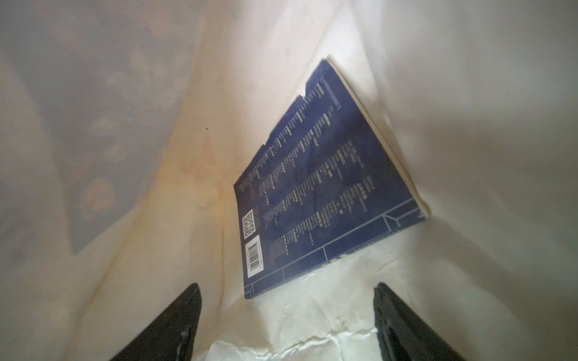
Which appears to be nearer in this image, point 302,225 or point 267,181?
point 302,225

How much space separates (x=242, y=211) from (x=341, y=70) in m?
0.158

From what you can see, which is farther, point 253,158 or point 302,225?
point 253,158

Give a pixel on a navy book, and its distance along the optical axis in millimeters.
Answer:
[322,187], 151 millimeters

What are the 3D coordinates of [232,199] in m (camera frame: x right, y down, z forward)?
(-0.067, 0.024, 0.247)

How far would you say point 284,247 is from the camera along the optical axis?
17.5 centimetres

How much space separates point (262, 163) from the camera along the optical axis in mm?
206

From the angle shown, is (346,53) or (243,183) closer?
(346,53)

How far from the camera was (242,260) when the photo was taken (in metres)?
0.212

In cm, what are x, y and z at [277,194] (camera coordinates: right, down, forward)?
(-0.9, 1.4, 18.6)

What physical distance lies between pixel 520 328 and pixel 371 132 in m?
0.111

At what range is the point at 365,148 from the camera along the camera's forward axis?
5.14 inches

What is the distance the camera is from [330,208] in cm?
14.5

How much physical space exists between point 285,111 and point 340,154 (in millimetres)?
81

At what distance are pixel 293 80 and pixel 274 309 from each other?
19.4 centimetres

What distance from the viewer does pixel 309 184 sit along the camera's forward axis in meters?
0.159

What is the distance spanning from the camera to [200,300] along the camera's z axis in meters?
0.094

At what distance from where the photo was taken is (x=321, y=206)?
151mm
